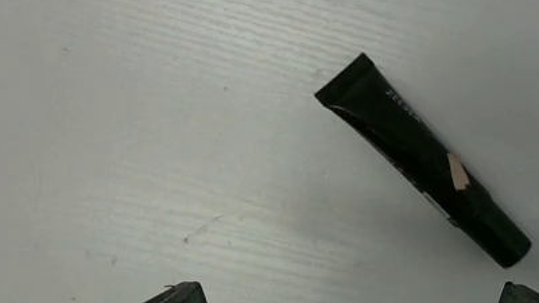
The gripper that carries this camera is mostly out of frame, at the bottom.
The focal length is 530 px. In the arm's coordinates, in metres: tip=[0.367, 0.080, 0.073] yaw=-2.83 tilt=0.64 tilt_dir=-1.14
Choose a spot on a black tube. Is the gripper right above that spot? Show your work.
Black tube: pixel (423, 160)
Where the gripper would land: (366, 228)
Offset right in the picture ≈ 0.022 m
Offset up in the picture ≈ 0.029 m
Picture right, in the arm's axes = (cos(yaw), sin(yaw)) = (cos(-2.83), sin(-2.83)) = (-0.952, -0.307)
Picture up, in the arm's axes = (-sin(yaw), cos(yaw)) = (0.307, -0.952)
Move = offset right * picture right + offset up * picture up = 0.022 * (-0.952, -0.307) + 0.029 * (0.307, -0.952) = (-0.012, -0.034) m
New position = tip + move = (0.367, 0.080) + (-0.012, -0.034) = (0.355, 0.046) m
Distance to move = sqrt((-0.012)^2 + (-0.034)^2) = 0.036 m
Lined up (within 0.02 m)? 0.036 >= 0.02, so no
